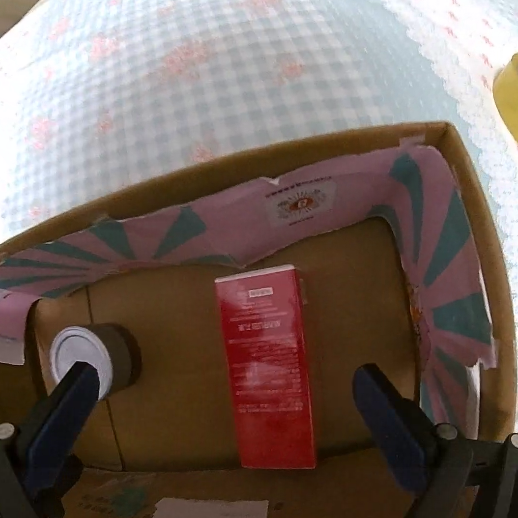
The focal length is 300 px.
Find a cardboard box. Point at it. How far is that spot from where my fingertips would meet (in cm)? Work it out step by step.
Where the fingertips would meet: at (226, 361), depth ≈ 12.9 cm
Cardboard box: at (259, 302), depth ≈ 14.6 cm
Ahead = object depth − fingertip depth = 14.6 − 12.9 = 1.7 cm
Right of the fingertips ≈ 1.6 cm
Down from the fingertips ≈ -2.4 cm
Distance = √(ahead² + right² + down²) = √(1.7² + 1.6² + (-2.4)²) = 3.3 cm
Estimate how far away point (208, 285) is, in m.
0.188
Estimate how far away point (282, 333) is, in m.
0.141
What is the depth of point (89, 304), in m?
0.213
